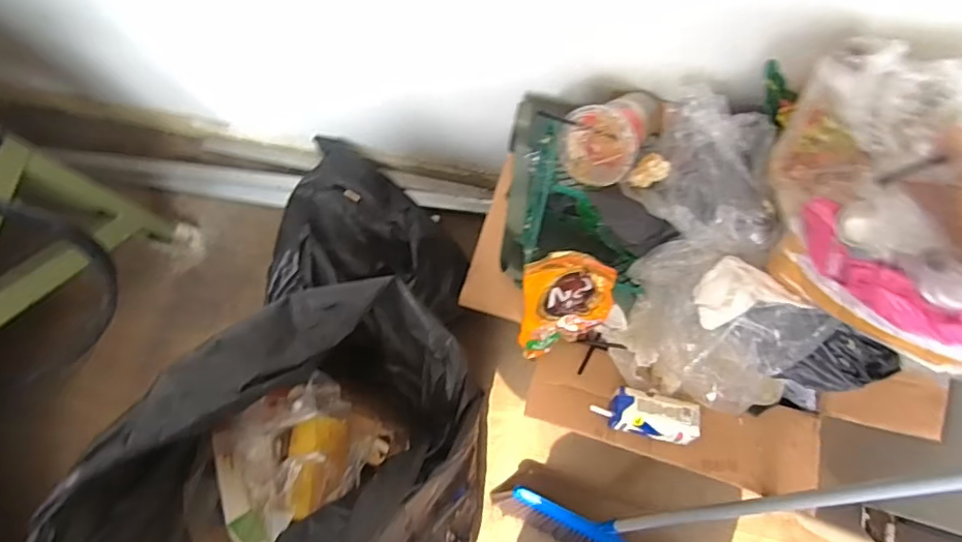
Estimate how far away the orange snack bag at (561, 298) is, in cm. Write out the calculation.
Opposite edges: (549, 254), (549, 350)
Actual size ≈ 12.1 cm
Size in the image = 350 - 254 = 96 px
Focal length ≈ 580 px
Distance = focal length * actual size / size in the image = 580 * 12.1 / 96 = 73.1 cm
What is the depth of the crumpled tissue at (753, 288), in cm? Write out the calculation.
Opposite edges: (702, 327), (808, 304)
Actual size ≈ 11.3 cm
Size in the image = sqrt((808 - 702)^2 + (327 - 304)^2) = 108 px
Distance = focal length * actual size / size in the image = 580 * 11.3 / 108 = 60.7 cm
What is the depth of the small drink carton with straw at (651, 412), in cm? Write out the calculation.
Opposite edges: (589, 406), (700, 432)
Actual size ≈ 14.4 cm
Size in the image = sqrt((700 - 589)^2 + (432 - 406)^2) = 114 px
Distance = focal length * actual size / size in the image = 580 * 14.4 / 114 = 73.3 cm
